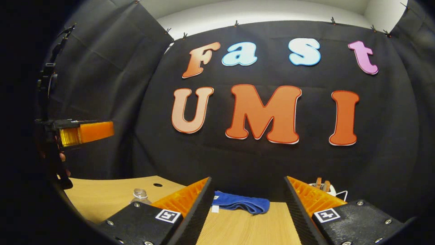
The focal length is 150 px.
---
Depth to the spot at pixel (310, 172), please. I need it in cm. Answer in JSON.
{"estimate_cm": 53.3}

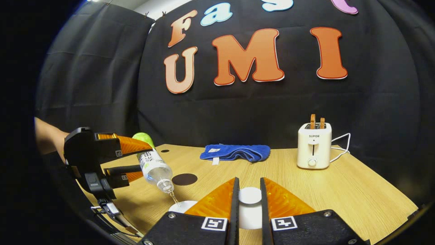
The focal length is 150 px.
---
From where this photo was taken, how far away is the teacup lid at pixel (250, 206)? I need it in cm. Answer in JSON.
{"estimate_cm": 10.8}

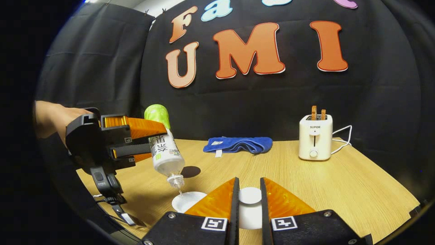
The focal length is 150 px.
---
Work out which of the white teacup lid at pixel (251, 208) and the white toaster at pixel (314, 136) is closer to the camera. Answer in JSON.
{"estimate": "white teacup lid"}

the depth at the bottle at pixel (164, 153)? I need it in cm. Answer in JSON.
{"estimate_cm": 25.7}

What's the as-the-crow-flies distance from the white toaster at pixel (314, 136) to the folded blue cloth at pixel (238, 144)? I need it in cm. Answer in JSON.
{"estimate_cm": 35.6}

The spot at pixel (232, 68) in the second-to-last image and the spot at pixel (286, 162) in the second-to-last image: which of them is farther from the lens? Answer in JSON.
{"estimate": "spot at pixel (232, 68) in the second-to-last image"}

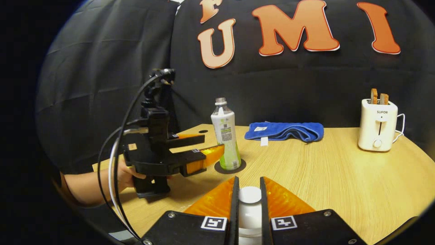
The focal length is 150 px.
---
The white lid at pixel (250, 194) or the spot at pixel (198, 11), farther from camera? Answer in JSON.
{"estimate": "spot at pixel (198, 11)"}

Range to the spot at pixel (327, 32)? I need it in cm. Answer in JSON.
{"estimate_cm": 34.6}

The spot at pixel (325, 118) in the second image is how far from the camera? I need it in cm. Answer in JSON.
{"estimate_cm": 50.9}

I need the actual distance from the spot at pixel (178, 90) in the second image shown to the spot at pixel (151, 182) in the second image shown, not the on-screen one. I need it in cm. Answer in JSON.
{"estimate_cm": 77.4}

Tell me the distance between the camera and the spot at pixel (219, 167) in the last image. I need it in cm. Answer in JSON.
{"estimate_cm": 41.2}

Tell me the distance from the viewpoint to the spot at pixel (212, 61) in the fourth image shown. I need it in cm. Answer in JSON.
{"estimate_cm": 80.5}

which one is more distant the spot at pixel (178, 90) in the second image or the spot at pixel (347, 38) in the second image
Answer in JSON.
{"estimate": "spot at pixel (178, 90) in the second image"}

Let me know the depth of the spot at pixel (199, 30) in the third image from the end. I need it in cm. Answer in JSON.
{"estimate_cm": 76.2}

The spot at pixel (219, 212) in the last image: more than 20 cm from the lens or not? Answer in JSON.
{"estimate": false}

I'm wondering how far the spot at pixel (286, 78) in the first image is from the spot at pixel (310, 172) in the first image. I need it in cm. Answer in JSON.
{"estimate_cm": 54.8}

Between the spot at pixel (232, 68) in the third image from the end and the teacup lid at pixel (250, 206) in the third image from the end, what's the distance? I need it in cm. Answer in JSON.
{"estimate_cm": 73.1}

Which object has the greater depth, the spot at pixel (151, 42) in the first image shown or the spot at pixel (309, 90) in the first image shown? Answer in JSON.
{"estimate": "spot at pixel (151, 42) in the first image shown"}

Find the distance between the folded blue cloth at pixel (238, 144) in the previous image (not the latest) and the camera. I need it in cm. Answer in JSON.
{"estimate_cm": 66.7}

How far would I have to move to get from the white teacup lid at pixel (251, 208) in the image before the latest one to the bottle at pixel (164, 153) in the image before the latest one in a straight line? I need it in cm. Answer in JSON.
{"estimate_cm": 19.8}

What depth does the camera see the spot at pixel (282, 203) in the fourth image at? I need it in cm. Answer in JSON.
{"estimate_cm": 9.2}

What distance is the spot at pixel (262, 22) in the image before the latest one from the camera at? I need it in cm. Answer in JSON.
{"estimate_cm": 55.6}

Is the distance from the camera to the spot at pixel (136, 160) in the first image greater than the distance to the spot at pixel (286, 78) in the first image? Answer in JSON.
{"estimate": true}

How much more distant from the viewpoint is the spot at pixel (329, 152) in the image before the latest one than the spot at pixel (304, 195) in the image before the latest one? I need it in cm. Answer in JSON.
{"estimate_cm": 11.3}

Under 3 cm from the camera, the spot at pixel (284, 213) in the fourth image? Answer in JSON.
{"estimate": false}

